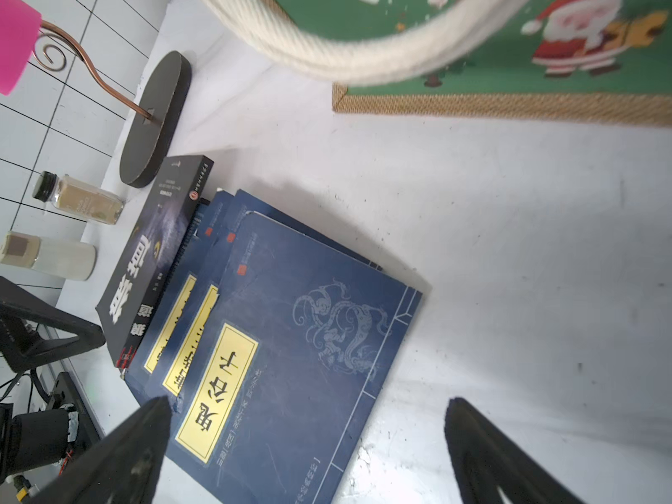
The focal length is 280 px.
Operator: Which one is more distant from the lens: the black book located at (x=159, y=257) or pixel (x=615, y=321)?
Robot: The black book located at (x=159, y=257).
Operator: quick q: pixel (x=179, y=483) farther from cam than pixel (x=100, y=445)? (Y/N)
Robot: Y.
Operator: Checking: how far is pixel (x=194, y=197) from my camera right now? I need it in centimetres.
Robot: Around 26.8 cm.
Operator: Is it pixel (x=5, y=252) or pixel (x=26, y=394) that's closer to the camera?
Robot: Pixel (x=5, y=252).
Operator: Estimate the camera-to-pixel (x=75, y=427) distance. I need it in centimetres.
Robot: Around 33.9 cm.
